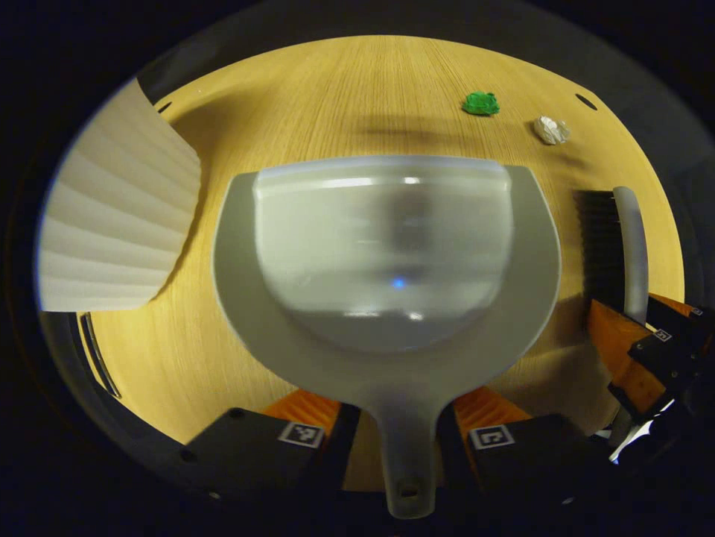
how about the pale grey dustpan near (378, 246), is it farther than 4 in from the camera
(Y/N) Y
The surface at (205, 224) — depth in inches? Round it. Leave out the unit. 7
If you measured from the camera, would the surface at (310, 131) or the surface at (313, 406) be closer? surface at (313, 406)
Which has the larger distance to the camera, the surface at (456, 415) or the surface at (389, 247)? surface at (389, 247)
